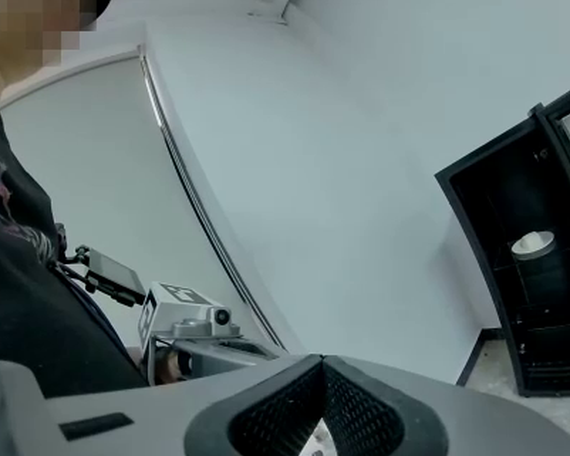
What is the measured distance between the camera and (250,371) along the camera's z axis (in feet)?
0.270

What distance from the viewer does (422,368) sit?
26.86 inches

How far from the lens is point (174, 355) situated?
16.2 centimetres

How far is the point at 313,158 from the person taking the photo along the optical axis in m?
0.888

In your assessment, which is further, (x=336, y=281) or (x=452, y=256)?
(x=452, y=256)

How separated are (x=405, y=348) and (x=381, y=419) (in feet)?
2.955

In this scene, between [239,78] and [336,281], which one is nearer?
[336,281]

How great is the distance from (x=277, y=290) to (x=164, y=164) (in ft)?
2.460

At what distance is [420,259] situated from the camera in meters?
0.881

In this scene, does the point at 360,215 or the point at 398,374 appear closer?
the point at 398,374

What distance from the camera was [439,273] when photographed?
0.885 meters

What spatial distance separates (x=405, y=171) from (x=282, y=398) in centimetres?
124.6

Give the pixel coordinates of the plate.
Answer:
(533, 245)

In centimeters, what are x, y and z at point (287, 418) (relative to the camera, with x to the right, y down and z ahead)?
(-0.2, 7.7, 6.8)

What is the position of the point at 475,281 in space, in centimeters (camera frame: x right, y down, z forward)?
(99.8, 27.0, 83.3)

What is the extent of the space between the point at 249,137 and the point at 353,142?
1.701 feet

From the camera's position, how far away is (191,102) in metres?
0.797

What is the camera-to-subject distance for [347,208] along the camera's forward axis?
0.852m
